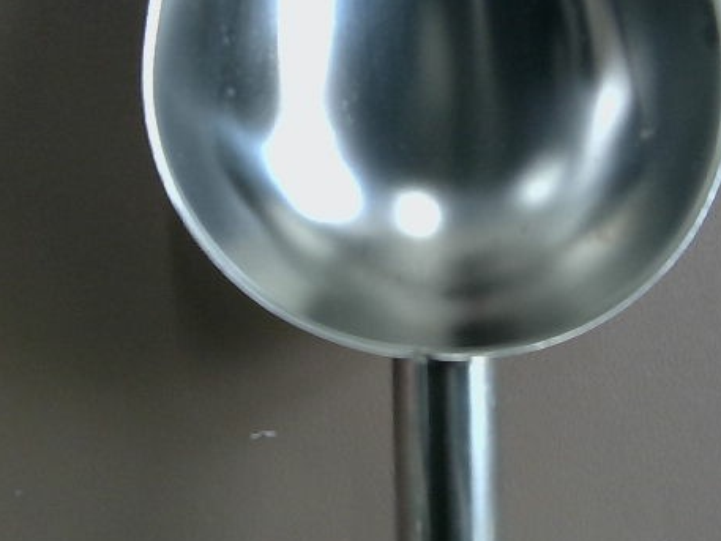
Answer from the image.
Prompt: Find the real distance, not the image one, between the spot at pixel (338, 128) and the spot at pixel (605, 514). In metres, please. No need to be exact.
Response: about 0.11 metres

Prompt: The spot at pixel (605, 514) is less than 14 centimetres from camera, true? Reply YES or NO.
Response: NO

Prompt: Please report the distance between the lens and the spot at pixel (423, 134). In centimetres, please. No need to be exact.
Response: about 13 centimetres

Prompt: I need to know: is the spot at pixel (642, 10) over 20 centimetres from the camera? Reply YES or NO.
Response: NO

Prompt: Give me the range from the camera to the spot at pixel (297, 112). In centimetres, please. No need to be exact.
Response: about 12 centimetres

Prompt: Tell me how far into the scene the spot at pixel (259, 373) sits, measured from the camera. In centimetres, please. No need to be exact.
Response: about 17 centimetres

